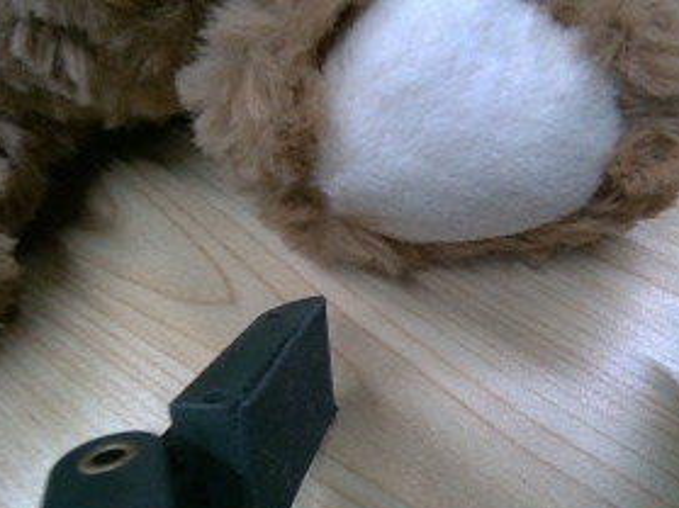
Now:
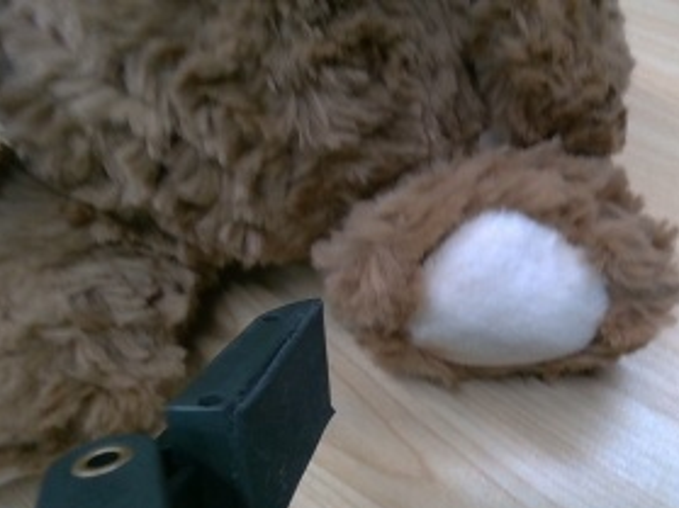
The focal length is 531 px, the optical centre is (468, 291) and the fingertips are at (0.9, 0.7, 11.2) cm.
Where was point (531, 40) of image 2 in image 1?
out of view
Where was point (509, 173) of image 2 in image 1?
out of view
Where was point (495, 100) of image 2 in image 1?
out of view
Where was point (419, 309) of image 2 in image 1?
[324, 147]
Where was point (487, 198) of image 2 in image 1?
out of view
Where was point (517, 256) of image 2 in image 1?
[471, 44]
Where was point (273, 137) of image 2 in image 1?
out of view
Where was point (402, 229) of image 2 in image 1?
[286, 11]
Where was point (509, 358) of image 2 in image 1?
[475, 227]
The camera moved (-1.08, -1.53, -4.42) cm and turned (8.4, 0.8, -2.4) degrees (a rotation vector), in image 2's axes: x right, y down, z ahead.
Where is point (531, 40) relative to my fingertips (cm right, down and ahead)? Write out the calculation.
Same point in image 1: out of view, so can't triangulate
Estimated depth: about 12.7 cm
Right of the camera = (x - centre x) * depth / focal length = (531 - 468) * 12.7 / 531 = 1.5 cm
Down from the camera = (y - centre y) * depth / focal length = (40 - 291) * 12.7 / 531 = -6.0 cm
Offset = (right, down, depth) - fingertips = (1.5, -6.0, 12.7) - (0.9, 0.7, 11.2) = (0.6, -6.7, 1.5) cm
Between the fingers? no
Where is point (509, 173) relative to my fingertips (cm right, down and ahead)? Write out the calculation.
Same point in image 1: out of view, so can't triangulate
Estimated depth: about 12.8 cm
Right of the camera = (x - centre x) * depth / focal length = (509 - 468) * 12.8 / 531 = 1.0 cm
Down from the camera = (y - centre y) * depth / focal length = (173 - 291) * 12.8 / 531 = -2.8 cm
Offset = (right, down, depth) - fingertips = (1.0, -2.8, 12.8) - (0.9, 0.7, 11.2) = (0.1, -3.5, 1.6) cm
Between the fingers? no
